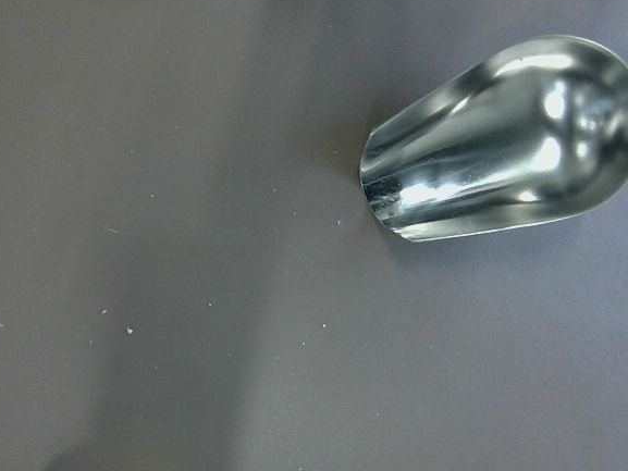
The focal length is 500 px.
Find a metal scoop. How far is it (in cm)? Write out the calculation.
Pixel: (496, 140)
Edge pixels: (484, 62), (510, 228)
Span in the image = √((510 − 484)² + (228 − 62)²) = 168 px
Physical span ≈ 9.3 cm
Depth = focal length × physical span / span in the image = 500 × 9.3 / 168 = 27.7 cm
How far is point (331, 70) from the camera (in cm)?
30.7
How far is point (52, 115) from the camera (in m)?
0.309
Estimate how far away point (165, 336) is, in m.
0.304
